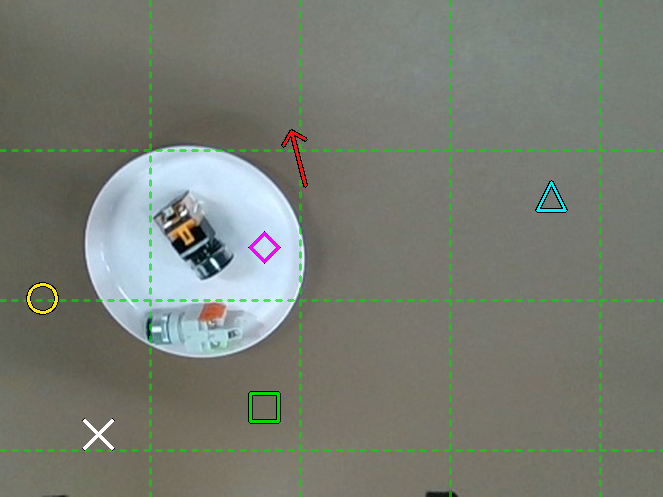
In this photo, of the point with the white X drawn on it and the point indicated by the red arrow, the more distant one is the point with the white X drawn on it.
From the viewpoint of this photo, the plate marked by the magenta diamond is 50.4 cm away.
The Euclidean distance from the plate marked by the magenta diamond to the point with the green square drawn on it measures 15.9 cm.
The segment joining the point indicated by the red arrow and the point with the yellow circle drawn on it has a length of 26.8 cm.
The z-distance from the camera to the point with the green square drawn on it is 55.5 cm.
